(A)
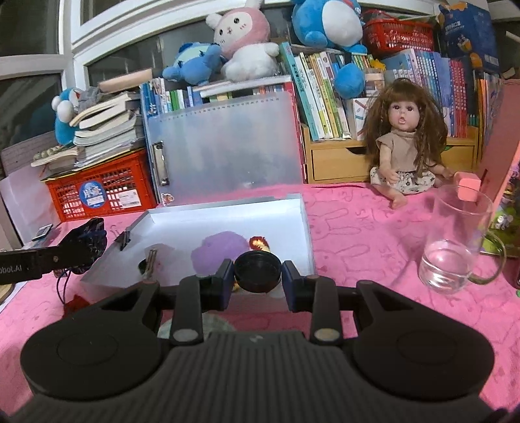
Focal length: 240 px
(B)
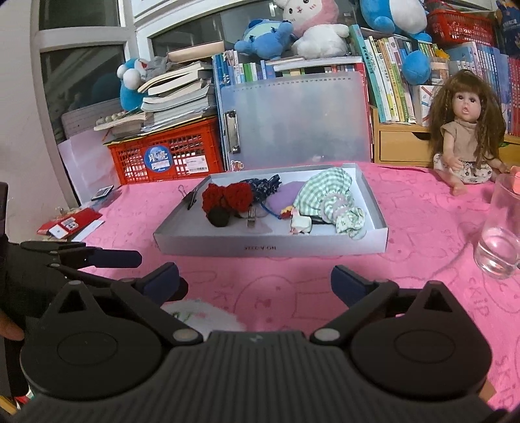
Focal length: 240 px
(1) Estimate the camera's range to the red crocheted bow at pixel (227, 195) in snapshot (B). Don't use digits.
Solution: Thirty-six centimetres
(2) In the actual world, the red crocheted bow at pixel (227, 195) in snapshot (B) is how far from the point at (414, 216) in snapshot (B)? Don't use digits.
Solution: Twenty-eight centimetres
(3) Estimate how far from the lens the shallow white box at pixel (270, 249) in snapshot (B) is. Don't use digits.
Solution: Twenty-eight centimetres
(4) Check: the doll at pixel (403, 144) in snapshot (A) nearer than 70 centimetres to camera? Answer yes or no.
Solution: Yes
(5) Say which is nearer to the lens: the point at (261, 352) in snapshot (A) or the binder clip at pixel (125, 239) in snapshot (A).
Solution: The point at (261, 352) in snapshot (A)
